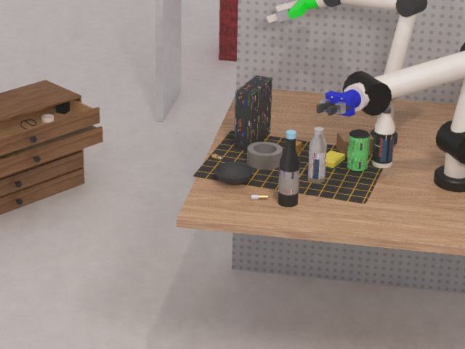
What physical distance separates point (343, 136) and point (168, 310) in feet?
3.504

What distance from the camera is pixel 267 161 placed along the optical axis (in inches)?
144.01

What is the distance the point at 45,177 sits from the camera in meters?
5.165

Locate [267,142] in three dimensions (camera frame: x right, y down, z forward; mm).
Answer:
(112, -105, 3748)

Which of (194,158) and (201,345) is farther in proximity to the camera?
(194,158)

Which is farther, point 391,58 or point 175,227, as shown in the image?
point 175,227

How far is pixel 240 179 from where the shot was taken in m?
3.519

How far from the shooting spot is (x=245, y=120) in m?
3.757

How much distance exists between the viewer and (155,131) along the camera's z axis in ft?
19.453

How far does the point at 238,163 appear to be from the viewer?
362.1 centimetres

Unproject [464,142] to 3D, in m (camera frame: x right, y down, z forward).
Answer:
(0.701, -0.095, 3.483)

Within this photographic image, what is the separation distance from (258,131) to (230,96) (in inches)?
102.30

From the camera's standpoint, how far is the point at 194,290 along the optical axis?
14.824ft

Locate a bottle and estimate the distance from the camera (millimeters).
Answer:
[383,140], 3659 millimeters

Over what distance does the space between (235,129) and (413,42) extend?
804mm

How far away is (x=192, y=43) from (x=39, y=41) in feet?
3.131

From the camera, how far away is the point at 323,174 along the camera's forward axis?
358.4 cm
